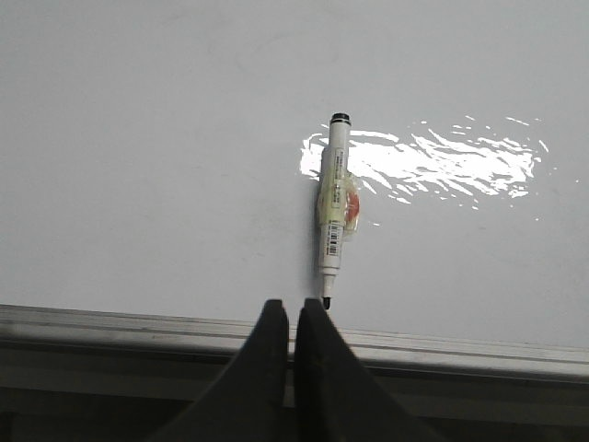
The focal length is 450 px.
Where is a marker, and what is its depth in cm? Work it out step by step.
Pixel: (332, 204)
Opposite edges: (318, 210), (346, 212)
Size in the image = sqrt((346 - 318)^2 + (212 - 210)^2) = 28 px
Actual size ≈ 2.0 cm
Distance from the camera = focal length * actual size / size in the image = 450 * 2.0 / 28 = 32.1 cm
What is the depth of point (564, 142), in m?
0.37
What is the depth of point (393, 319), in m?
0.30
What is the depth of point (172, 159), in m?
0.33
